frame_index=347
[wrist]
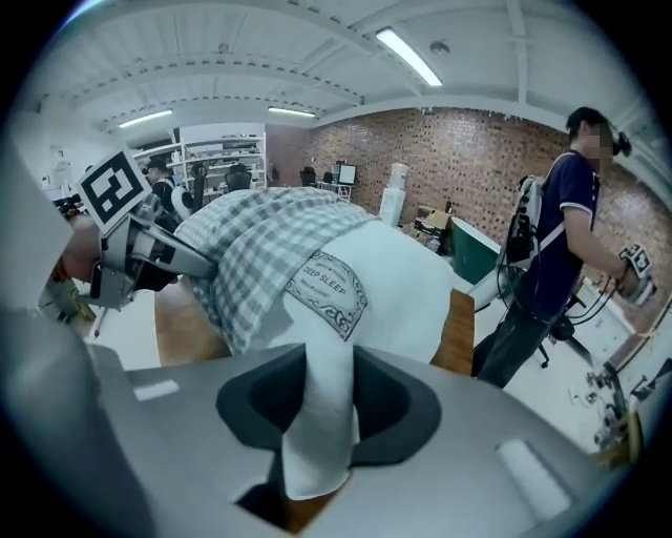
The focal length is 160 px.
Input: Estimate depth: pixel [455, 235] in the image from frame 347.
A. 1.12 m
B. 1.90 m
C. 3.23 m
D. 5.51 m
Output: B
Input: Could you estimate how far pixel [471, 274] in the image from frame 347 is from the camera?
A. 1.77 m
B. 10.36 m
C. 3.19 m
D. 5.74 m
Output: A
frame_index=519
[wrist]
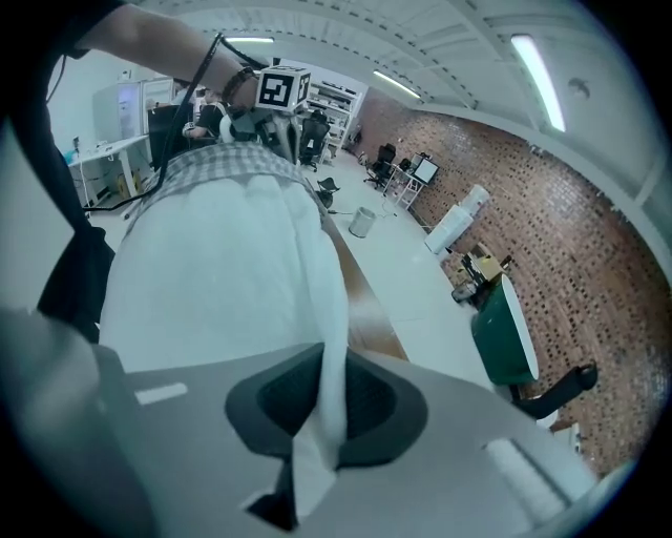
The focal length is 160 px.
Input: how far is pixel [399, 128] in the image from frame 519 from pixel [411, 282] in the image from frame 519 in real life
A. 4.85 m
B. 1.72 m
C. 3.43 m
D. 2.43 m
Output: A
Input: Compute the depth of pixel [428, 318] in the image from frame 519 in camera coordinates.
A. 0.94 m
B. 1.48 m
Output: B
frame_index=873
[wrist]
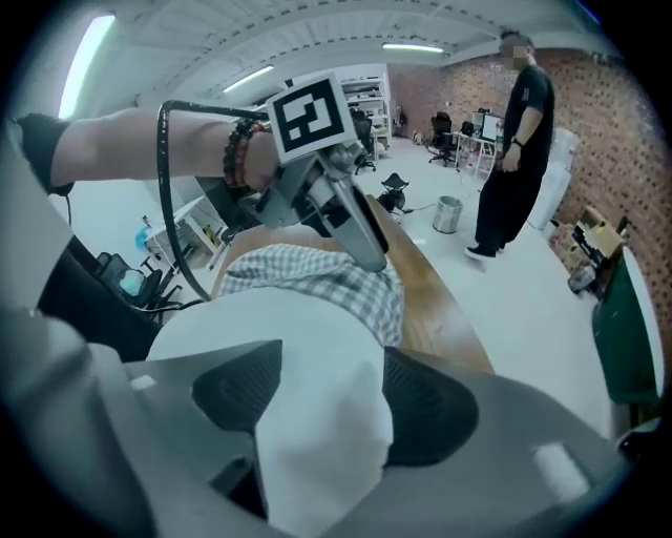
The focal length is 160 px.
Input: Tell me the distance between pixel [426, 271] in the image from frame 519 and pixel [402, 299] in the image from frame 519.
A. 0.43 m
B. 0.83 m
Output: B
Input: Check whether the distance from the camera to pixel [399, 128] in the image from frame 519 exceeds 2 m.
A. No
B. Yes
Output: B
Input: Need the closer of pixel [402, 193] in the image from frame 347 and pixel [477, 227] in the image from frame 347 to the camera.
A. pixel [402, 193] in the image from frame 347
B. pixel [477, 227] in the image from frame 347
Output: B
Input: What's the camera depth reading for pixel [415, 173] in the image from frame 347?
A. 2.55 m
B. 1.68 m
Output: A
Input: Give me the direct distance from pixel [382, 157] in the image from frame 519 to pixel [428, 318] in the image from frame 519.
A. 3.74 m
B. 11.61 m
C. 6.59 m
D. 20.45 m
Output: A
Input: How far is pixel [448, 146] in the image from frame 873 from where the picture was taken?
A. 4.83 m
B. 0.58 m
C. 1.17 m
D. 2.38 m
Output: D
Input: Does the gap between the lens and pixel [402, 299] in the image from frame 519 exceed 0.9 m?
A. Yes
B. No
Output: A
